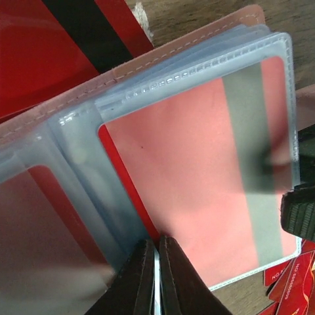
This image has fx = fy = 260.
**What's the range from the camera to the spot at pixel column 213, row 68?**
6.7 cm from the camera.

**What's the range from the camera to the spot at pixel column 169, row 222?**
8.6 cm from the camera.

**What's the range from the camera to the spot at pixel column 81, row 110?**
6.3 cm from the camera.

